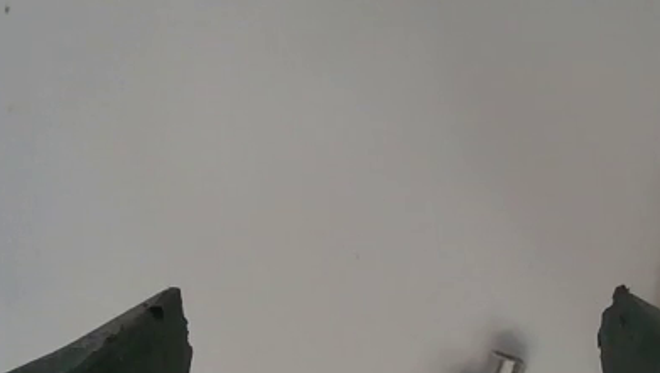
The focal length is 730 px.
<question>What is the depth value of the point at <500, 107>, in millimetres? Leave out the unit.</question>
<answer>380</answer>
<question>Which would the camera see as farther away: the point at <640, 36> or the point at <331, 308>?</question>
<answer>point at <331, 308></answer>
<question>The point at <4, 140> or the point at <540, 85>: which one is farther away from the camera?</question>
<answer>point at <4, 140></answer>
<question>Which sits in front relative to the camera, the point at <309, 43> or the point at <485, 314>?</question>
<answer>point at <485, 314></answer>
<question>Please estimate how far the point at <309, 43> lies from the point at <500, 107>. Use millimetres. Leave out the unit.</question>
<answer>128</answer>
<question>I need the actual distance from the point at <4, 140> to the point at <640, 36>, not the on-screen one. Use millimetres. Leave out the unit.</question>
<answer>445</answer>
